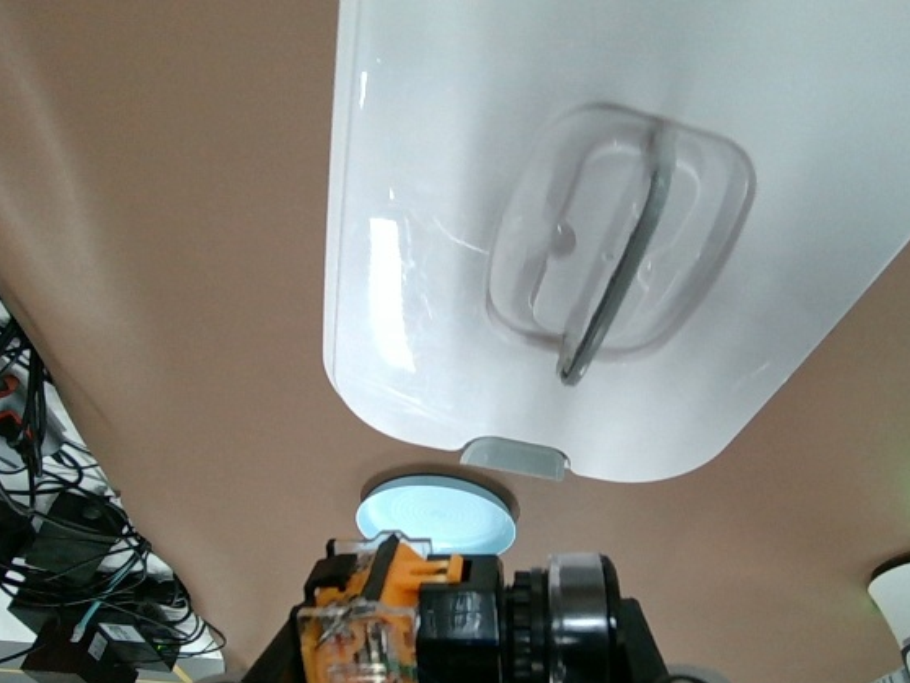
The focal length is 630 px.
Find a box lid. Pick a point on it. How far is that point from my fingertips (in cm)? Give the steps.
Where the fingertips would meet: pixel (467, 623), depth ≈ 16.4 cm
Box lid: pixel (457, 196), depth ≈ 25.4 cm
Forward = object depth − fingertip depth = 25.4 − 16.4 = 9.0 cm
Right of the fingertips ≈ -1.0 cm
Down from the fingertips ≈ -13.9 cm
Straight-line distance = √(forward² + right² + down²) = √(9.0² + (-1.0)² + (-13.9)²) = 16.6 cm
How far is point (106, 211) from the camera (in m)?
0.442
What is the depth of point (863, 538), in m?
0.735
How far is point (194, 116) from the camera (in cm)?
38.8
